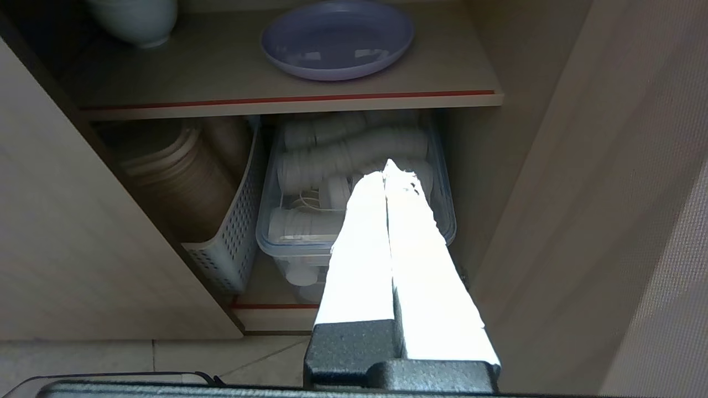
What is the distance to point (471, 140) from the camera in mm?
512

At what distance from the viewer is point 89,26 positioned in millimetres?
515

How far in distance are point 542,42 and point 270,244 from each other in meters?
0.409

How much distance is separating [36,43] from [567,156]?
1.994ft

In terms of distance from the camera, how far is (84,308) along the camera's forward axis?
570 millimetres

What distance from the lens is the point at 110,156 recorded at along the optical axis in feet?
1.093

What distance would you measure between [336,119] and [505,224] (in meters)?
0.419

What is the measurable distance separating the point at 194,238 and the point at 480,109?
1.581ft

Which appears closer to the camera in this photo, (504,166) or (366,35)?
(504,166)

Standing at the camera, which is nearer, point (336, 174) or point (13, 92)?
point (13, 92)

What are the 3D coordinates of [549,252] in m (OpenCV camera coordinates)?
(0.174, 0.046, 0.316)

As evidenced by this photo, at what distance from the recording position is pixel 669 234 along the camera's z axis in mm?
192

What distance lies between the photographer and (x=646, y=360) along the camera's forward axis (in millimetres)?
219

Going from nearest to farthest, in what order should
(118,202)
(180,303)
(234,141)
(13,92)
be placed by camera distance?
(13,92), (118,202), (180,303), (234,141)

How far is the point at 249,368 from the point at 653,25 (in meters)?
0.758

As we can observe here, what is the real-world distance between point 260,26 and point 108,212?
341 mm

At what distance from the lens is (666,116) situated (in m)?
0.185

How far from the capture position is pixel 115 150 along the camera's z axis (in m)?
0.497

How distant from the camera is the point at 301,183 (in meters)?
0.639

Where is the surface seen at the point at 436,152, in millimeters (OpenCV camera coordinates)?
(145, -88, 638)

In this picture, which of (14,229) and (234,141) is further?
(234,141)

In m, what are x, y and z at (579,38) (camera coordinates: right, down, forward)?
(0.160, -0.116, 0.249)

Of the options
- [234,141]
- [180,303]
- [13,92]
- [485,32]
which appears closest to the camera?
[13,92]
